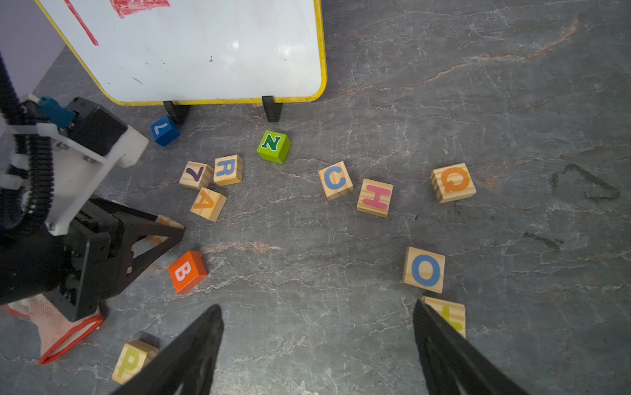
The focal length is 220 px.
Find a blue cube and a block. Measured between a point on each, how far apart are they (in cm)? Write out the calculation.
Blue cube: pixel (165, 132), depth: about 30.4 cm
Block: pixel (452, 181), depth: about 21.0 cm
Difference in the image plane: about 34.3 cm
Depth difference = 30.4 - 21.0 = 9.4 cm
Straight-line distance = sqrt(difference in the image plane^2 + depth difference^2) = sqrt(34.3^2 + 9.4^2) = 35.6 cm
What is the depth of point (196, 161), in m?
0.30
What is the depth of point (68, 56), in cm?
44.9
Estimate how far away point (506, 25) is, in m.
0.27
